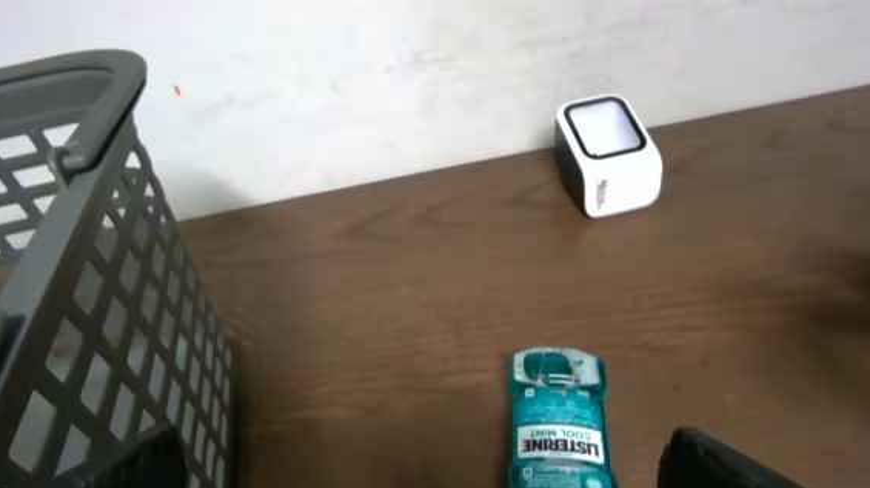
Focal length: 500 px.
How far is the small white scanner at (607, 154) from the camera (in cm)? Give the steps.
Actual size ~ 13.4 cm
Opposite edges: (593, 98), (622, 211)
Size in pixels = sqrt((622 - 593)**2 + (211 - 98)**2) = 117 px
Distance from the camera = focal length * actual size / size in pixels = 500 * 13.4 / 117 = 57.3 cm
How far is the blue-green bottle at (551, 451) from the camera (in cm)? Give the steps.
Actual size ~ 6.3 cm
Opposite edges: (513, 451), (607, 451)
Size in pixels = 607 - 513 = 94 px
Distance from the camera = focal length * actual size / size in pixels = 500 * 6.3 / 94 = 33.5 cm
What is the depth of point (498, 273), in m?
0.519
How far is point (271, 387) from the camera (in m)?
0.457
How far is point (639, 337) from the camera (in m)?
0.438
